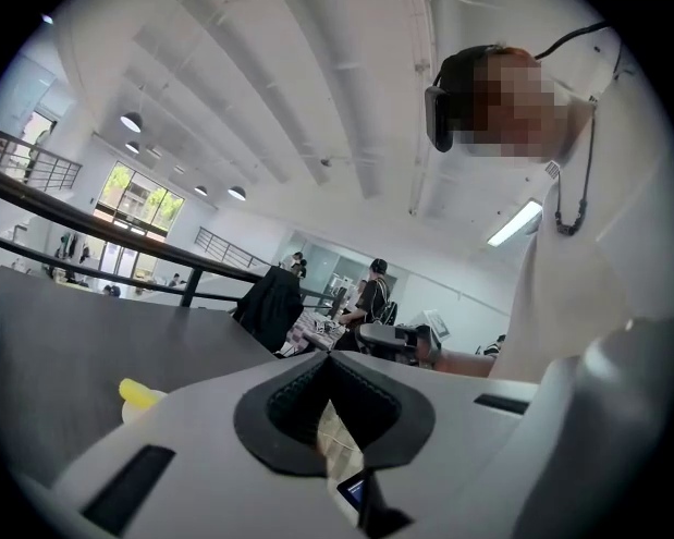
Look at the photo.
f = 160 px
Is point column 446, row 305 more in the foreground than point column 345, row 199?
[A] Yes
[B] No
Answer: [A] Yes
I'm wondering how far point column 427, row 203 is from point column 446, row 305.
[A] 1.88 meters
[B] 0.93 meters
Answer: [A] 1.88 meters
Tell me whether point column 266, row 162 is closer to the camera than point column 368, row 135.
[A] No
[B] Yes
Answer: [A] No
what's the real distance point column 345, row 199 to point column 241, row 181
[A] 2.22 meters
[B] 4.83 meters
[C] 3.27 meters
Answer: [C] 3.27 meters
Give the depth of point column 241, row 181 relative to the camera.
[A] 4.15 meters
[B] 2.37 meters
Answer: [A] 4.15 meters
